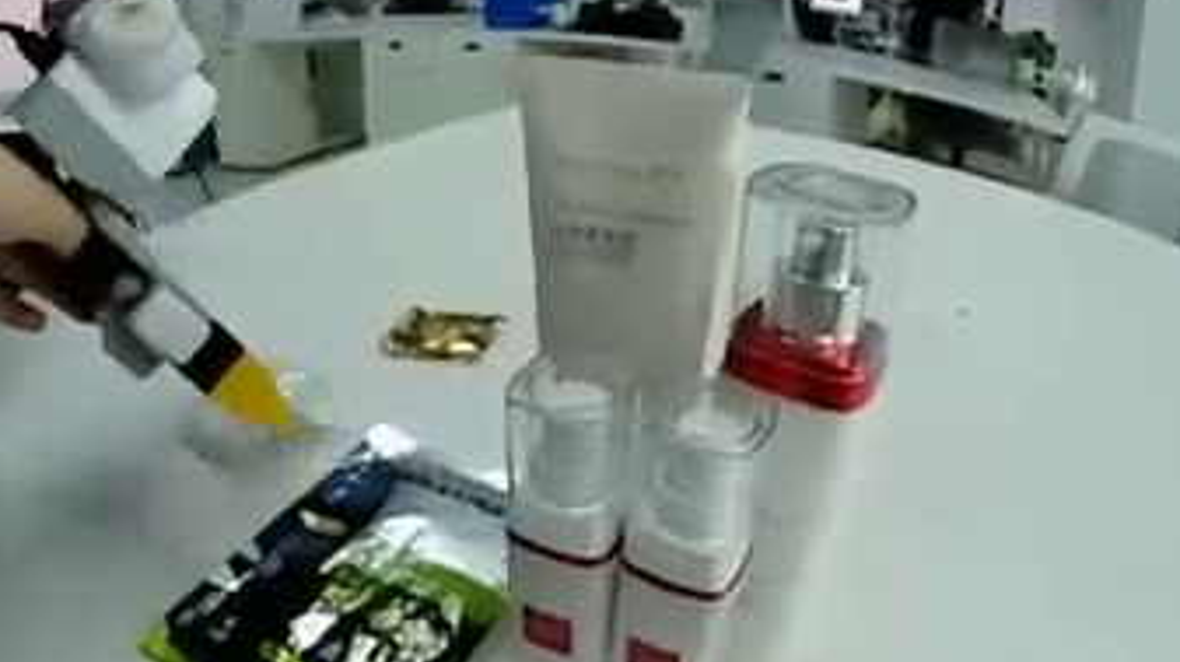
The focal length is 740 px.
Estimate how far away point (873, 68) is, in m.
2.31
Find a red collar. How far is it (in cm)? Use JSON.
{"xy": [807, 362], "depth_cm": 16.5}
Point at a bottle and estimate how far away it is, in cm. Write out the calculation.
Position in the image: (561, 583)
Edge pixels: (509, 542), (618, 542)
Size in pixels = 618 − 509 = 109 px
True size ≈ 2.8 cm
Distance from the camera = focal length × true size / size in pixels = 740 × 2.8 / 109 = 19.0 cm
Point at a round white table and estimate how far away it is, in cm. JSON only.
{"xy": [1118, 635], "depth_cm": 24.0}
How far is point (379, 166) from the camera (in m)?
0.82
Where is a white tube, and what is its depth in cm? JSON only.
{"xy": [628, 215], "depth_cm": 18.2}
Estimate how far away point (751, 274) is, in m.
0.18
